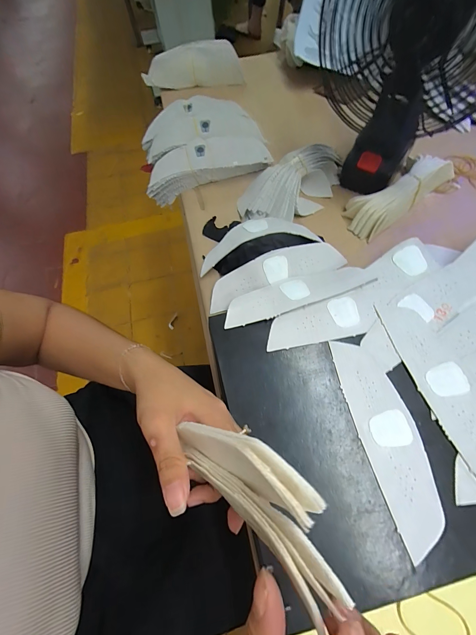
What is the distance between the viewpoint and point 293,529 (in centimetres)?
13.6

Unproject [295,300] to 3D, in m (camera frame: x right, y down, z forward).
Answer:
(0.071, -0.021, 0.356)

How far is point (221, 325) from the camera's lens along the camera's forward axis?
13.88 inches

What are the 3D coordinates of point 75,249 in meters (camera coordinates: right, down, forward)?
(-0.850, -0.357, 1.490)

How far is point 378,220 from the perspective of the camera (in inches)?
15.83

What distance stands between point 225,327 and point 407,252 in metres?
0.25

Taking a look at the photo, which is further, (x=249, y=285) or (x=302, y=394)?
(x=249, y=285)

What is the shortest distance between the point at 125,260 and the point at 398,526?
1443mm

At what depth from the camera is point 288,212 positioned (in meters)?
0.43

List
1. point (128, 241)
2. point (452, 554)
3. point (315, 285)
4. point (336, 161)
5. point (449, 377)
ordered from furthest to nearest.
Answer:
1. point (128, 241)
2. point (336, 161)
3. point (315, 285)
4. point (449, 377)
5. point (452, 554)

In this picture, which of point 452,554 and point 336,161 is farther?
point 336,161

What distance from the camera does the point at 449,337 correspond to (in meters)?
0.32

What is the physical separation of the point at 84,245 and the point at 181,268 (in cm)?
59.0

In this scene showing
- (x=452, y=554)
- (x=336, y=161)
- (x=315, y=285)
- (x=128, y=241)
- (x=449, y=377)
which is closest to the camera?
(x=452, y=554)

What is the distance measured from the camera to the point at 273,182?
430mm

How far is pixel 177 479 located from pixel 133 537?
23.1 cm

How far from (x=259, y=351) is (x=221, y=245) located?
0.17m

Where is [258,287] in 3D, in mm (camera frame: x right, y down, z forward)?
(28, -41, 388)

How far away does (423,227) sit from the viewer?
1.460 feet

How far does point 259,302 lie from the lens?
36.0cm

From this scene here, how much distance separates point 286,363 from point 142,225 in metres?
1.32

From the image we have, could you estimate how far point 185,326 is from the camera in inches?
46.61

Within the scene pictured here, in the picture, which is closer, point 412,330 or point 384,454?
point 384,454
